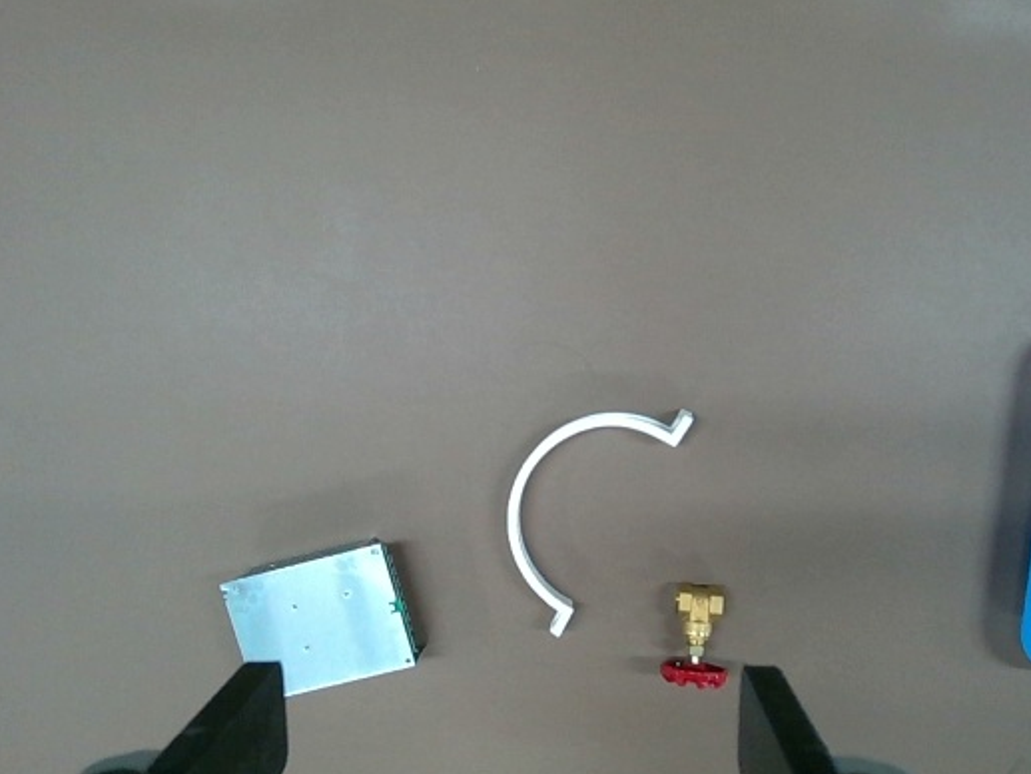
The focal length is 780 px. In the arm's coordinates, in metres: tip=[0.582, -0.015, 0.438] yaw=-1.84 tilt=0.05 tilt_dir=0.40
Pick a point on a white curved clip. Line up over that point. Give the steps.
White curved clip: pixel (671, 435)
Going straight down, the gripper lands at: (565, 466)
Error right in the picture ≈ 0.079 m
Error up in the picture ≈ 0.025 m
Picture right, in the arm's axes = (cos(yaw), sin(yaw)) = (cos(-1.84), sin(-1.84)) = (-0.266, -0.964)
Picture up, in the arm's axes = (-sin(yaw), cos(yaw)) = (0.964, -0.266)
Move = error right × picture right + error up × picture up = 0.079 × (-0.266, -0.964) + 0.025 × (0.964, -0.266) = (0.003, -0.083) m
Target = tip + move = (0.582, -0.015) + (0.003, -0.083) = (0.585, -0.098) m
Length of the move = √(0.003² + (-0.083)²) = 0.083 m
Lined up before moving (within 0.02 m)? 0.083 ≥ 0.02, so no
